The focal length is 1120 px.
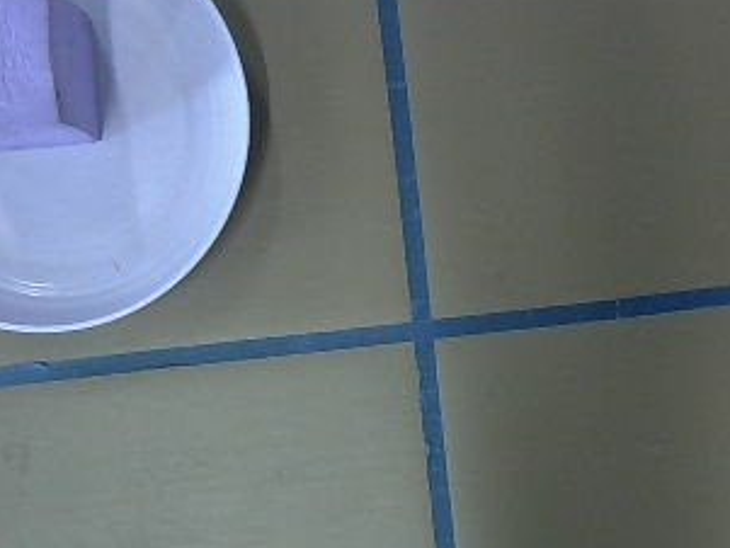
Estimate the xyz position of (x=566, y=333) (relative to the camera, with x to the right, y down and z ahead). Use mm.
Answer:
(100, 29, 552)

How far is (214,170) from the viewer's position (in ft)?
1.802

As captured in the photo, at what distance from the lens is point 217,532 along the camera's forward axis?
22.05 inches

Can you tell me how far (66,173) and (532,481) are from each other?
275 mm

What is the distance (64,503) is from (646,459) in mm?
292

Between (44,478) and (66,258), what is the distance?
0.111 metres

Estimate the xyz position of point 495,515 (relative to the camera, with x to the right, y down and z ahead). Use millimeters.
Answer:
(65, 121, 553)

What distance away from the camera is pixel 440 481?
0.554 metres

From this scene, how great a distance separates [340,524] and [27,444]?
161 mm

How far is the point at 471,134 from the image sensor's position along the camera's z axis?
556 mm

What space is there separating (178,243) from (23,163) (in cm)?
8.8

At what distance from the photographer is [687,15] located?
0.551m

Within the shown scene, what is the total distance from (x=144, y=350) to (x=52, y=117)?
125mm

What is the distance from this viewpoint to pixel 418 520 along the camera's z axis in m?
0.555

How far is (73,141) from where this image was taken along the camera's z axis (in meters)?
0.552

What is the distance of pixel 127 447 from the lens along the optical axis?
22.16 inches

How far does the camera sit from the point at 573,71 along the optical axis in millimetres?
553

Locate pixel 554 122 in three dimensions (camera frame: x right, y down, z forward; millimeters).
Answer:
(93, -75, 554)
